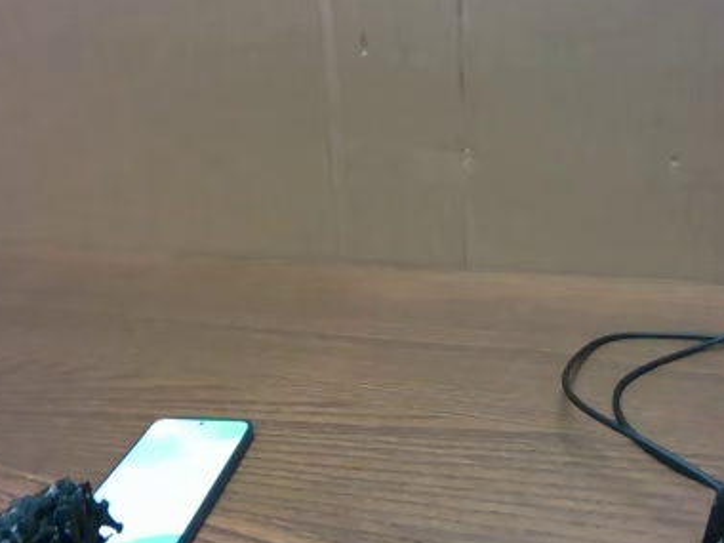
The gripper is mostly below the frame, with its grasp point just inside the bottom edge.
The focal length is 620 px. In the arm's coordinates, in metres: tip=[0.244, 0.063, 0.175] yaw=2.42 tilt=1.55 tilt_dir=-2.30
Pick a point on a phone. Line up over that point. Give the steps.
Phone: at (166, 482)
Going straight down, the gripper lands: below the picture
Error right in the picture ~ -0.158 m
Error up in the picture ~ 0.215 m
Picture right, in the arm's axes = (cos(yaw), sin(yaw)) = (cos(2.42), sin(2.42)) = (-0.751, 0.661)
Picture up, in the arm's axes = (-sin(yaw), cos(yaw)) = (-0.661, -0.751)
Move = error right * picture right + error up * picture up = -0.158 * (-0.751, 0.661) + 0.215 * (-0.661, -0.751) = (-0.023, -0.266) m
Goal = tip + move = (0.244, 0.063) + (-0.023, -0.266) = (0.221, -0.203) m
Length of the move = sqrt((-0.023)**2 + (-0.266)**2) = 0.267 m
Already lined up (within 0.02 m)? 0.267 >= 0.02, so no
